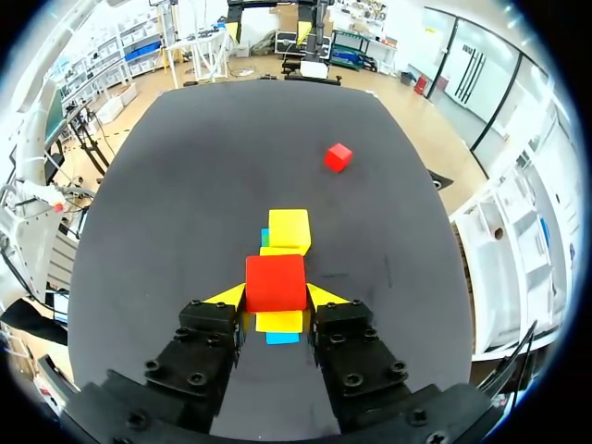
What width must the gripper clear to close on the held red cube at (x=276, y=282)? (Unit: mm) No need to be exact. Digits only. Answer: 33
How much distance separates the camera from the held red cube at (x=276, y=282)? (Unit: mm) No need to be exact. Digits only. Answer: 102
